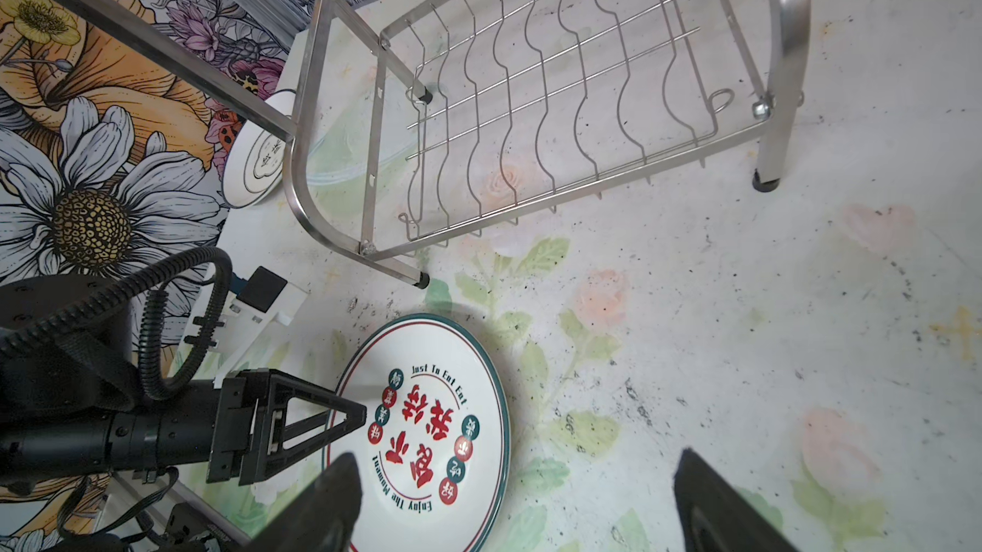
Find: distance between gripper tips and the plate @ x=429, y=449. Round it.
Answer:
~10 inches
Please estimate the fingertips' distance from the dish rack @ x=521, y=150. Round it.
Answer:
~12 inches
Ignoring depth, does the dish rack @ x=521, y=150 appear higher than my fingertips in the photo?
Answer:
yes
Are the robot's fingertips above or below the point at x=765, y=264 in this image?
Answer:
below
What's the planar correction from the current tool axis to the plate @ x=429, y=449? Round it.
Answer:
left by 3 inches; down by 8 inches
